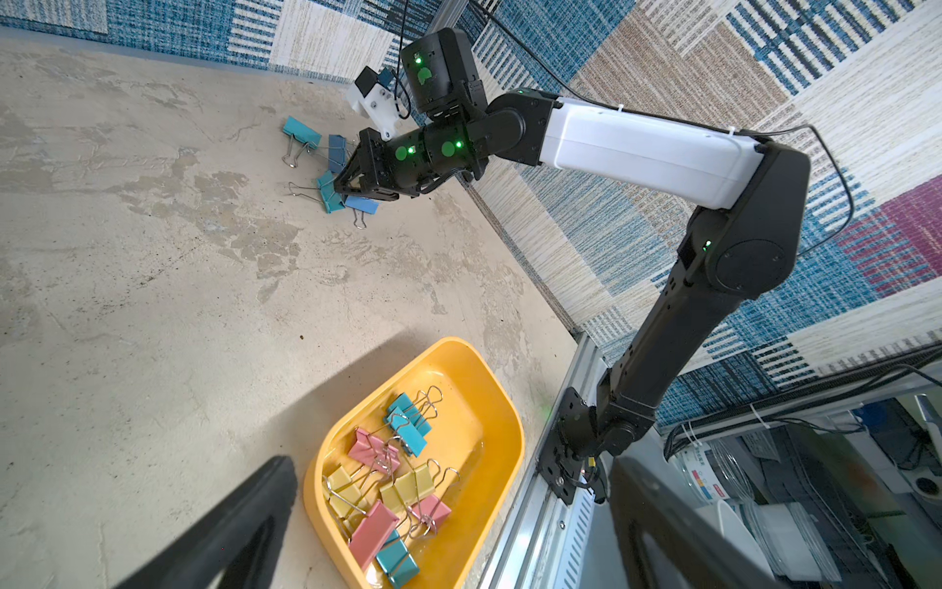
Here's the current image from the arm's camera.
Q1. What's the offset between my fingertips and the pink clip at (374, 530), per axis of my own frame? Use cm. Just the number. Positive means left and up and forward.
A1. [+7, -22, +10]

Q2. Does the shallow yellow-orange plastic storage box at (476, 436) lie on the left-hand or right-hand side of the gripper?
A2. right

Q3. Suppose you drive the end effector forward by 40 cm. Would you still come up short of the shallow yellow-orange plastic storage box?
A3. No

